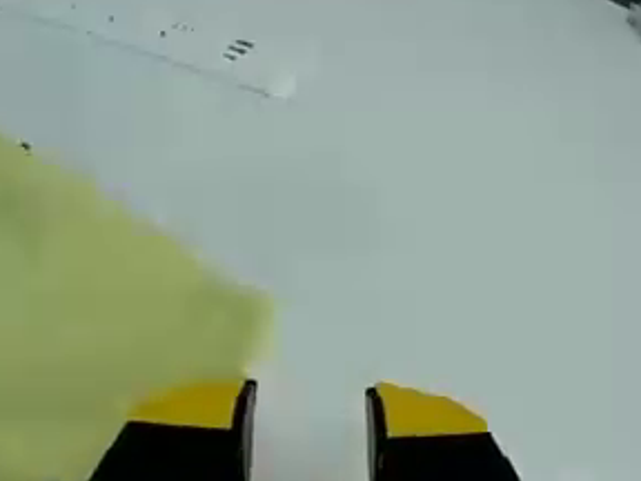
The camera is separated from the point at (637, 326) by 7.7 inches.
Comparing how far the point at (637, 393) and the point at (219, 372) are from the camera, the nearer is the point at (219, 372).
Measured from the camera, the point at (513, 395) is 6.4 inches away.
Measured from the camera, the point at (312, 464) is 5.4 inches away.
